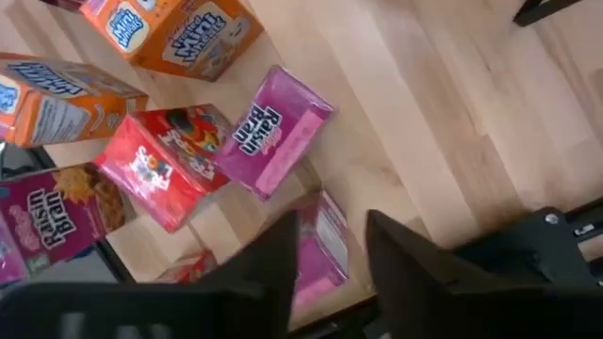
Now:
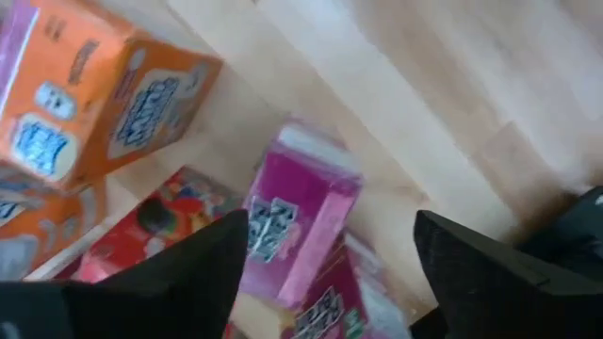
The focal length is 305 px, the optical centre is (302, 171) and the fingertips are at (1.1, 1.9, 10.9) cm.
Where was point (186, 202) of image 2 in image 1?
[204, 123]
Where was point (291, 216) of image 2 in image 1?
[276, 122]
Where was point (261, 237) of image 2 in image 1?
[252, 134]
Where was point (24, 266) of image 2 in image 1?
[76, 131]
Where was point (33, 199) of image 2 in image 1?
[94, 90]
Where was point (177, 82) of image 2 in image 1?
[224, 23]
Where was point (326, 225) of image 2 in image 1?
[299, 134]
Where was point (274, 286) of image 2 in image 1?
[253, 176]
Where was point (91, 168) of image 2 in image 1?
[150, 58]
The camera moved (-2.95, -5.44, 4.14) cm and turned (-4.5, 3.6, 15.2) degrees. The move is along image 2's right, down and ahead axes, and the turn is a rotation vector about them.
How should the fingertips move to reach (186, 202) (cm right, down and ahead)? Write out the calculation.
Match in image 1: (204, 123)
Lens distortion: small
With the camera's turn undone = (204, 123) rotated by (4.5, -3.6, -15.2) degrees = (168, 128)
Parallax in y = 128 − 202 = -74 px
Pixels from centre = 128 − 171 = -43 px
Depth = (focal length × move down − pixels from centre × move ahead) ÷ parallax = (305 × (-5.44) − (-43) × 4.14) ÷ (-74) = (-1659.2 − (-178.02)) ÷ (-74) = -1481.18 ÷ (-74) = 20.0 cm
Right of the camera = (x − centre x) × depth ÷ focal length = (186 − 302) × 20.0 ÷ 305 = -7.6 cm
Down from the camera = (y − centre y) × depth ÷ focal length = (202 − 171) × 20.0 ÷ 305 = 2.0 cm
Offset = (right, down, depth) − fingertips = (-7.6, 2.0, 20.0) − (1.1, 1.9, 10.9) = (-8.7, 0.1, 9.1) cm
Would the fingertips close on that exact spot? no
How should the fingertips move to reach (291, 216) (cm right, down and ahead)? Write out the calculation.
Match in image 1: (276, 122)
Lens distortion: small
With the camera's turn undone = (276, 122) rotated by (4.5, -3.6, -15.2) degrees = (241, 108)
Parallax in y = 108 − 216 = -108 px
Pixels from centre = 108 − 171 = -63 px
Depth = (focal length × move down − pixels from centre × move ahead) ÷ parallax = (305 × (-5.44) − (-63) × 4.14) ÷ (-108) = (-1659.2 − (-260.82)) ÷ (-108) = -1398.38 ÷ (-108) = 12.9 cm
Right of the camera = (x − centre x) × depth ÷ focal length = (291 − 302) × 12.9 ÷ 305 = -0.5 cm
Down from the camera = (y − centre y) × depth ÷ focal length = (216 − 171) × 12.9 ÷ 305 = 1.9 cm
Offset = (right, down, depth) − fingertips = (-0.5, 1.9, 12.9) − (1.1, 1.9, 10.9) = (-1.6, 0.0, 2.0) cm
Would the fingertips close on that exact spot? no
